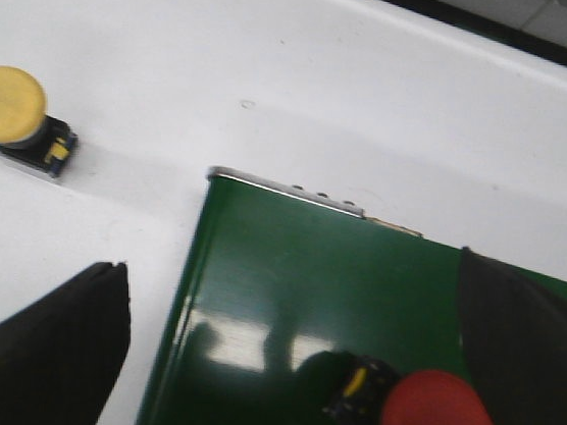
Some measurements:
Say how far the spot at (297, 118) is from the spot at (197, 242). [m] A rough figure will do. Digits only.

0.13

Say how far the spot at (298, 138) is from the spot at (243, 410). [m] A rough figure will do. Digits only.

0.17

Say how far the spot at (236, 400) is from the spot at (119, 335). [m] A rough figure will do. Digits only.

0.13

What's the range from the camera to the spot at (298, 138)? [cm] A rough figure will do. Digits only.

33

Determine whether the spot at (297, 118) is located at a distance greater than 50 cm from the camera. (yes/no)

no

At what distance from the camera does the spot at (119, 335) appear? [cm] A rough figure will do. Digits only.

10

